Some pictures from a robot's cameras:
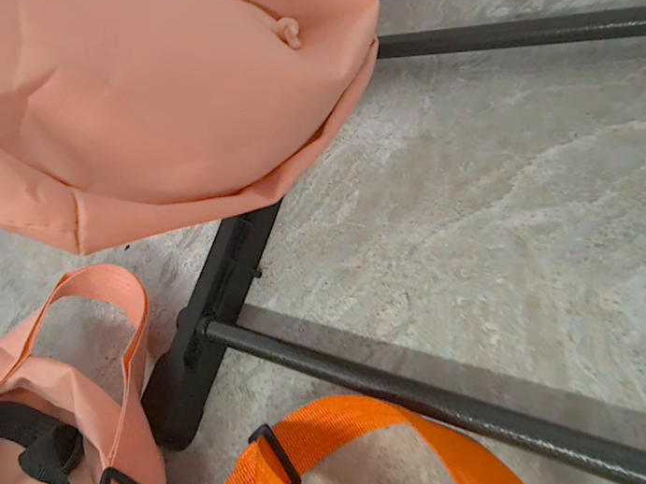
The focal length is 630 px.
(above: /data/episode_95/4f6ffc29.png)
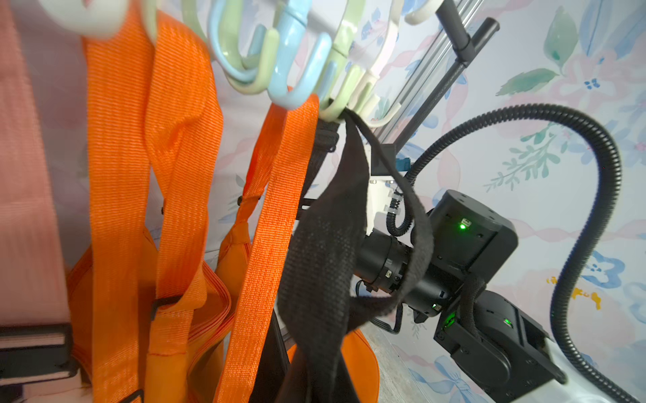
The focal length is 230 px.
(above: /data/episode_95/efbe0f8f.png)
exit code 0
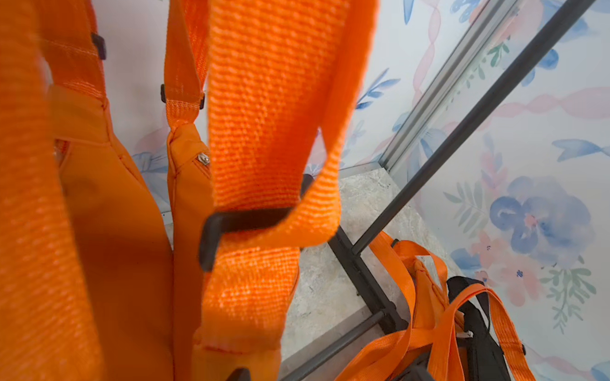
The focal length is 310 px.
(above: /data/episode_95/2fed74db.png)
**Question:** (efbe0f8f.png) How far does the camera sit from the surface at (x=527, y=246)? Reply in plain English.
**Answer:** Roughly 46.7 cm from the viewpoint.

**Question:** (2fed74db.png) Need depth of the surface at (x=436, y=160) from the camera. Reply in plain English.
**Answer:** 33.5 cm.

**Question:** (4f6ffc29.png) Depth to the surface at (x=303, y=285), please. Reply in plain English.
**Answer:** Roughly 37.5 cm from the viewpoint.

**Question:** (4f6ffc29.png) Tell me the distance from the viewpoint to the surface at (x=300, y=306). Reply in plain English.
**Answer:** Close to 37.0 cm.

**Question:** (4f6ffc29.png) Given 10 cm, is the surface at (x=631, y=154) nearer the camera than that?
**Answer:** no

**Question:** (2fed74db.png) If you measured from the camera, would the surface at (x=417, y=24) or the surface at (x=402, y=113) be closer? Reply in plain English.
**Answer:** The surface at (x=417, y=24) is closest.

